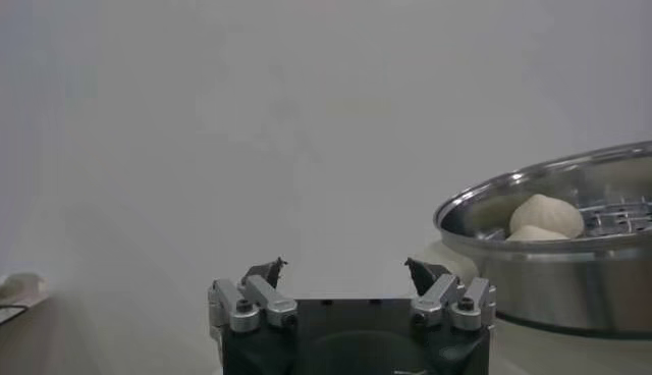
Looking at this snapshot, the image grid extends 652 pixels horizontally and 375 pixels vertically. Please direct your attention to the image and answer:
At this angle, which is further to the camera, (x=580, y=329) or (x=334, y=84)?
(x=334, y=84)

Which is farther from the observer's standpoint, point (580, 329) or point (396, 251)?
point (396, 251)

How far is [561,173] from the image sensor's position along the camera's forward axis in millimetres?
430

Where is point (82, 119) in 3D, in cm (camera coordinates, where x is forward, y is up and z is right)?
(58.2, 12.1, -43.1)

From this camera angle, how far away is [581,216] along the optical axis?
39.3cm

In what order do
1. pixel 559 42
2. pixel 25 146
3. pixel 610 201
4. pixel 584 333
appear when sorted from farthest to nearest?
pixel 559 42, pixel 25 146, pixel 610 201, pixel 584 333

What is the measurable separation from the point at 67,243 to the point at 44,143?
180 millimetres

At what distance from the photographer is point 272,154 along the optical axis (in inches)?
24.68

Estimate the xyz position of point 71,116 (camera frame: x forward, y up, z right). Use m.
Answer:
(0.580, 0.126, -0.447)

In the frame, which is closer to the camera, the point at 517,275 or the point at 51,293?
the point at 517,275

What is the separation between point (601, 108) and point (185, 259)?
890 millimetres

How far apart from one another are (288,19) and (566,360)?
24.20 inches

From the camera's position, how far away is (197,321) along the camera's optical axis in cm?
64.6

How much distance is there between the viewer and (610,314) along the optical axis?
23.4 centimetres

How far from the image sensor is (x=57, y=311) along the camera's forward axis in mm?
612

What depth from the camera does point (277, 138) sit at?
625 millimetres

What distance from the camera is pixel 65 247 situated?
23.66 inches

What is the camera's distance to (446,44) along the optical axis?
0.639 meters

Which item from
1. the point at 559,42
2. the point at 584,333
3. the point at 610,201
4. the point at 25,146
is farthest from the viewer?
the point at 559,42

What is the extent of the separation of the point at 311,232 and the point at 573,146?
0.570 metres

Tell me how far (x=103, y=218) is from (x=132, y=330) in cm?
22.1

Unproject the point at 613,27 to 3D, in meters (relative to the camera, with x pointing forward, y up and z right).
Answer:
(0.670, 0.326, 0.578)

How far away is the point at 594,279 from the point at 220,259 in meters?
0.567
